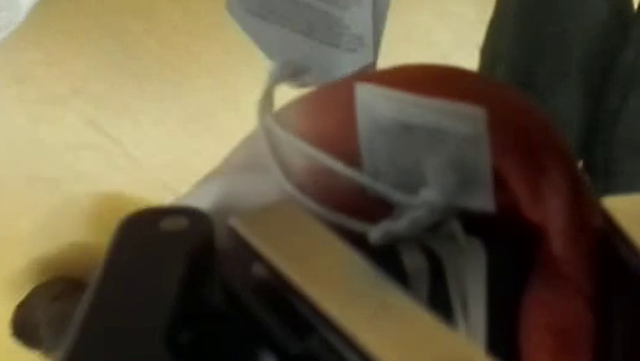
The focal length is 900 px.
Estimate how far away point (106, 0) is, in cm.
32.1
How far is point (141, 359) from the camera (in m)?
0.095
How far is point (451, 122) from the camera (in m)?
0.127
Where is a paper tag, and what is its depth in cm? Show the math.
Pixel: (420, 132)
Opposite edges: (358, 134), (491, 161)
Apparent size = sqrt((491 - 358)^2 + (161 - 134)^2) = 136 px
Actual size: about 1.9 cm
Distance = focal length * actual size / apparent size = 900 * 1.9 / 136 = 12.6 cm
